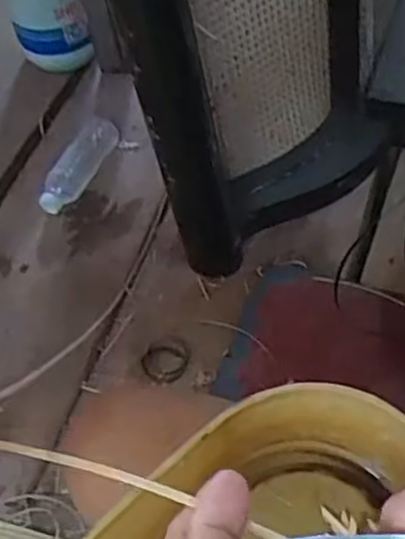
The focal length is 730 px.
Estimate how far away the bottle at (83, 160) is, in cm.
113.5
